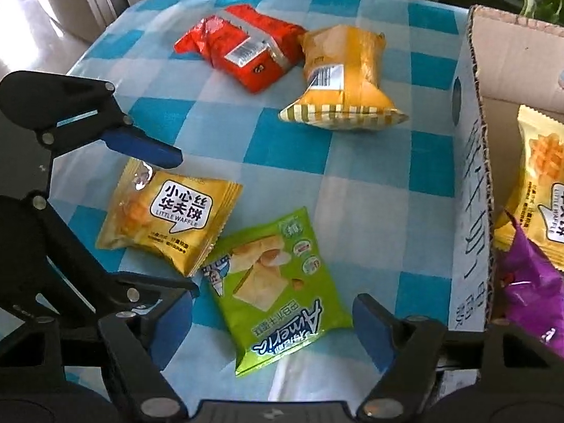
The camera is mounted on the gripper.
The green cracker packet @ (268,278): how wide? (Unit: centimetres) 6.1 centimetres.
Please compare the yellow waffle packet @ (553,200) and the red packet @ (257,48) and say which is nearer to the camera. The yellow waffle packet.
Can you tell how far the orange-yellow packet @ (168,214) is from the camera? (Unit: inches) 9.0 inches.
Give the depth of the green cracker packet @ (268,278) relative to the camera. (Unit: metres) 0.204 metres.
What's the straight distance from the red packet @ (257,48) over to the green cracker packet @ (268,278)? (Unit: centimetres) 18.9 centimetres.
